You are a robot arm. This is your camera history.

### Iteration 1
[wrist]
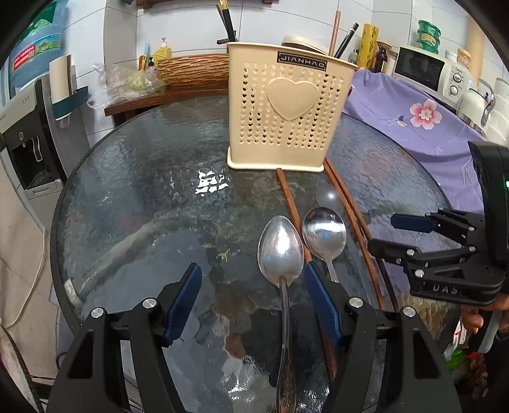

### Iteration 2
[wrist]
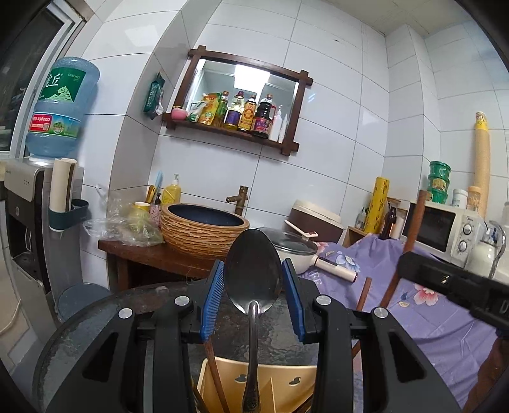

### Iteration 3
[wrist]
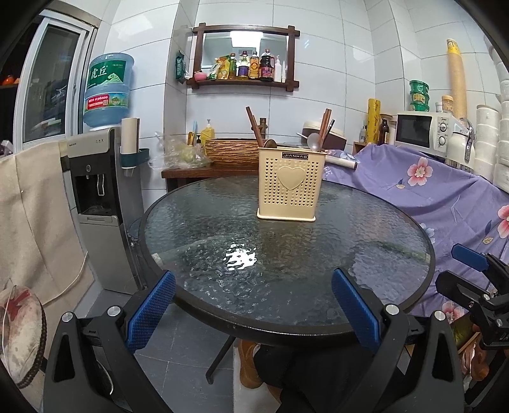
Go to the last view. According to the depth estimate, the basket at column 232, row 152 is 943 mm from the camera.
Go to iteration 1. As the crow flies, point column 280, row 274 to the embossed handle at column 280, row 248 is 20 mm.
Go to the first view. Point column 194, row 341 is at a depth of 110 mm.
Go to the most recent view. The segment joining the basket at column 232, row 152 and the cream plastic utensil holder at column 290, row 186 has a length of 623 mm.
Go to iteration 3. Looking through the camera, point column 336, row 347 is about 174 mm away.
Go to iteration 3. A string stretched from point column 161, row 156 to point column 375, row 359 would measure 1068 mm.
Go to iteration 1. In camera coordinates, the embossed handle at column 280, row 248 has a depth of 149 mm.
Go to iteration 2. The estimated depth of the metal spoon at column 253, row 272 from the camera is 112 mm.
